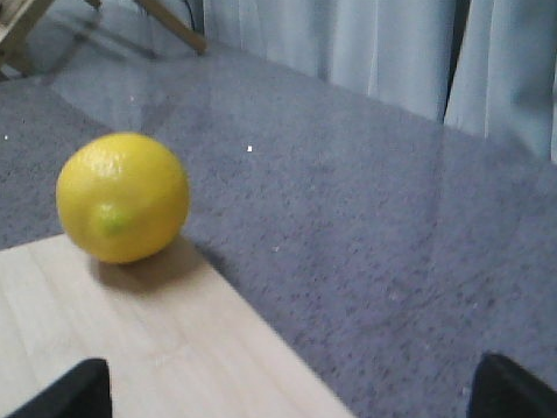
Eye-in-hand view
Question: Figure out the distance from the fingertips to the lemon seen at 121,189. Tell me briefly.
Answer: About 7.1 inches from the lemon seen at 121,189.

